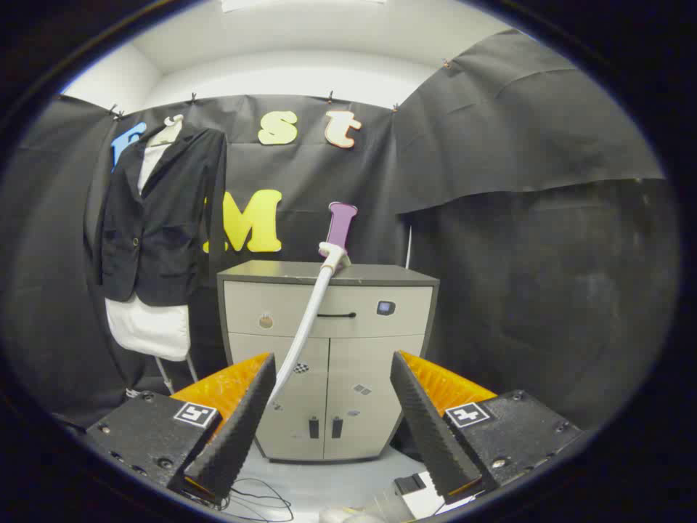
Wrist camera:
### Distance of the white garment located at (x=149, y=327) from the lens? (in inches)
18.2 inches

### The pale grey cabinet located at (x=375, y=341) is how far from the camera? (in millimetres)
529 millimetres

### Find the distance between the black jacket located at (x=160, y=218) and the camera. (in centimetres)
49.2 centimetres

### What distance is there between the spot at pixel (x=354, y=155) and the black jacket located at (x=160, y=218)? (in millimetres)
919 millimetres

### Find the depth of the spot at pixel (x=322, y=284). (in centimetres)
45.3 centimetres

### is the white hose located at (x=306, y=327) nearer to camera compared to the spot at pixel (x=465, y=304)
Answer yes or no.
yes

